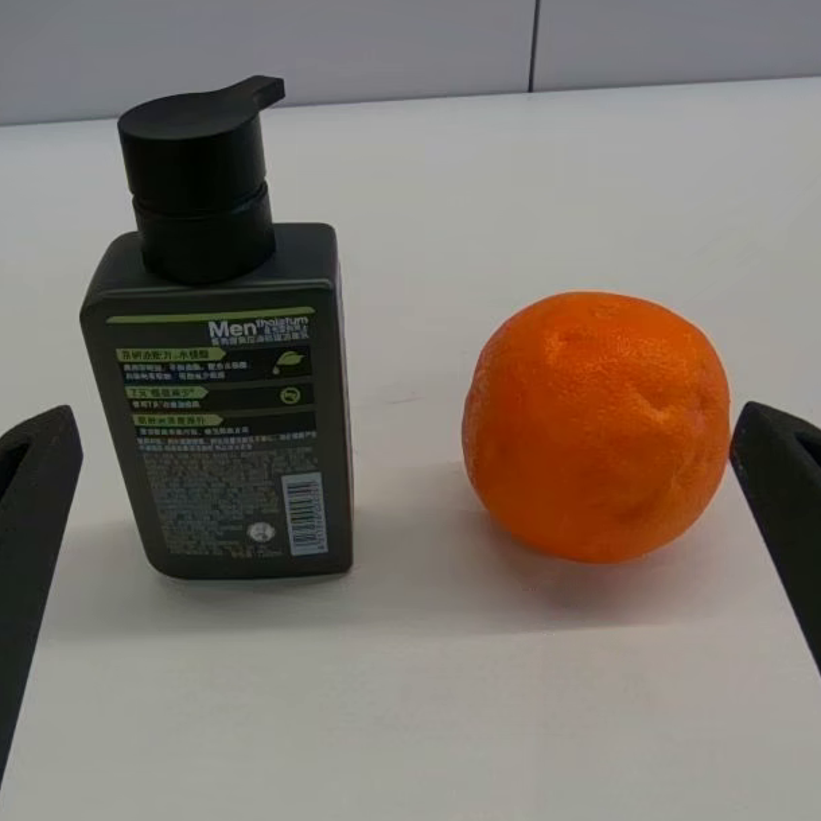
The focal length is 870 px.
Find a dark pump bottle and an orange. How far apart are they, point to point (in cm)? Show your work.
Dark pump bottle: at (210, 310), depth ≈ 20.8 cm
Orange: at (599, 384), depth ≈ 22.7 cm
Gap in the image plane ≈ 10.0 cm
Depth gap = 22.7 − 20.8 = 1.9 cm
Straight-line distance = √(gap in the image plane² + depth gap²) = √(10.0² + 1.9²) = 10.2 cm
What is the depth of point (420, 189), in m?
0.480
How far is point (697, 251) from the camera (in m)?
0.415
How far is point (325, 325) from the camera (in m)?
0.212
